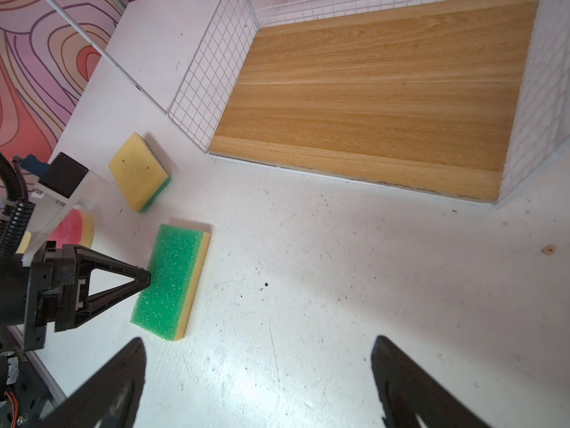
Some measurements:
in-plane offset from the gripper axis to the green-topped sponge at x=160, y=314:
Left: 113 millimeters, then down: 133 millimeters.
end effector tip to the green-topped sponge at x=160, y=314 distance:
221 millimeters.
